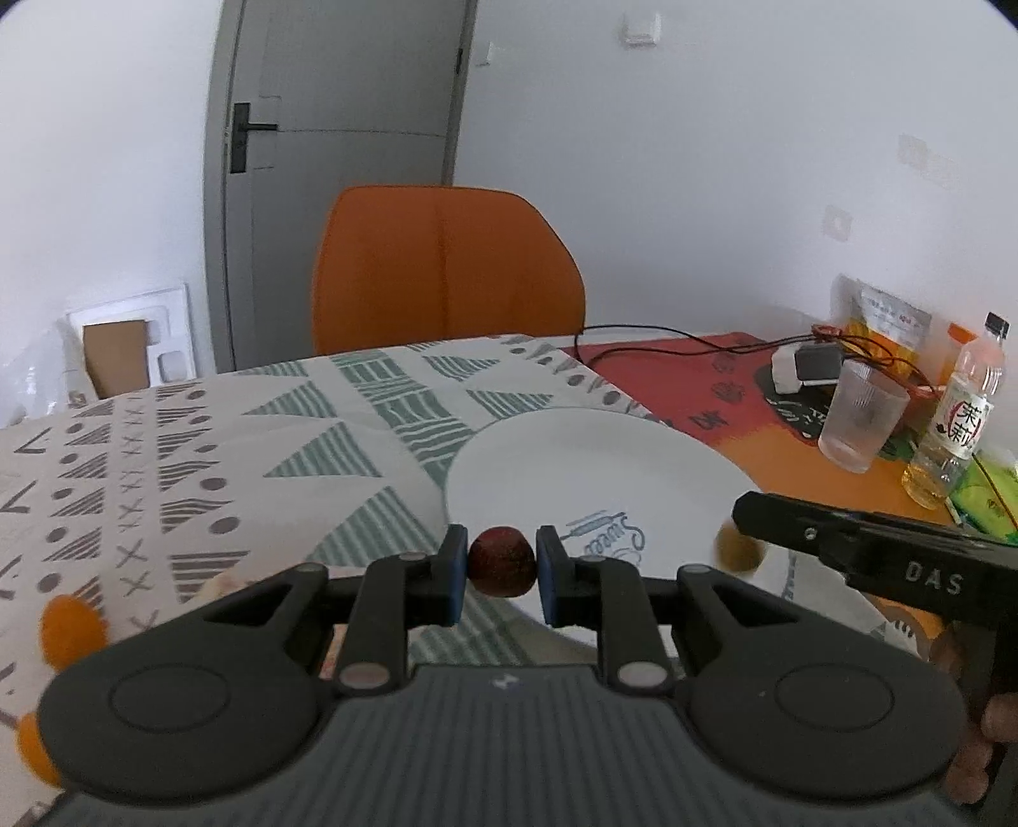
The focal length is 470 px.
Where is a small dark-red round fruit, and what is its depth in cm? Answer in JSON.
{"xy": [500, 561], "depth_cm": 12.7}
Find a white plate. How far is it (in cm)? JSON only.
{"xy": [623, 486], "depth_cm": 32.1}
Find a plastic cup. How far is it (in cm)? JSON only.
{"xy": [867, 406], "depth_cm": 37.9}
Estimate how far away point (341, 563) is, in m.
0.241
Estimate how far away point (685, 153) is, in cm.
82.5
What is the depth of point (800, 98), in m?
0.572
